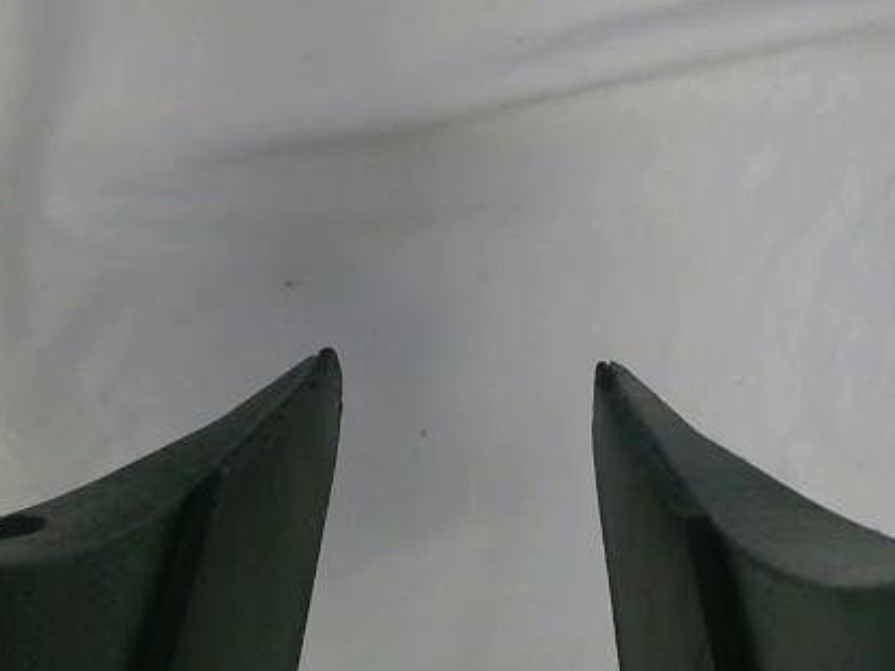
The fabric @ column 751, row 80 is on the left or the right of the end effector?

Right, that's it.

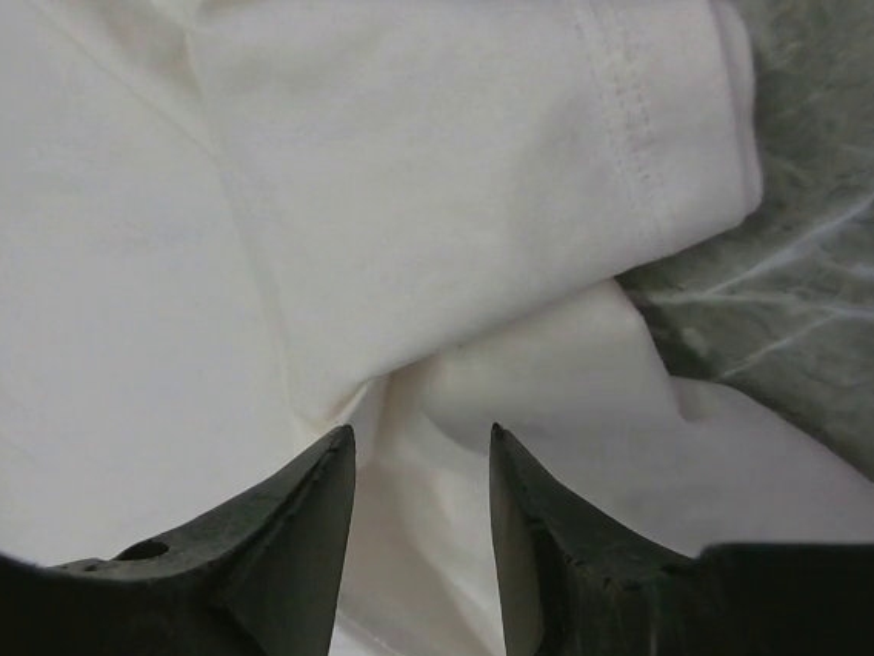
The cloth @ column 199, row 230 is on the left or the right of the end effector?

Left, that's it.

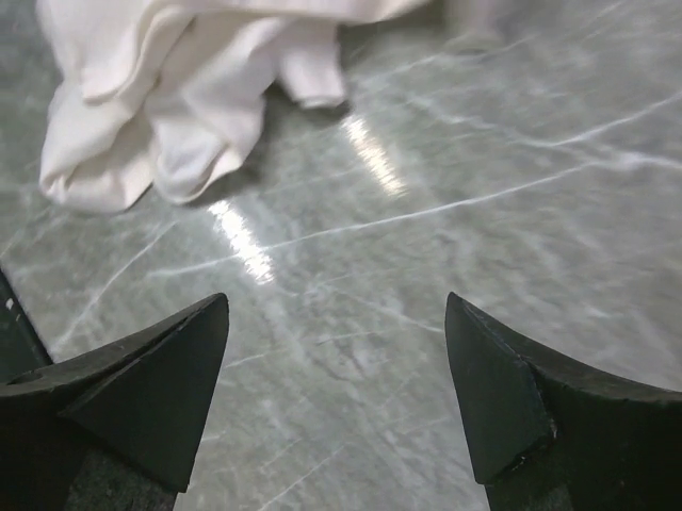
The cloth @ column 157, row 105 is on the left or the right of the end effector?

Left, that's it.

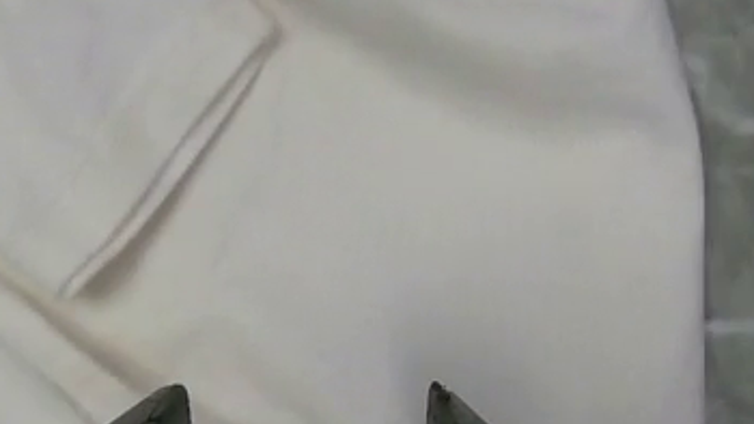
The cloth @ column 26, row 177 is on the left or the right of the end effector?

Left, that's it.

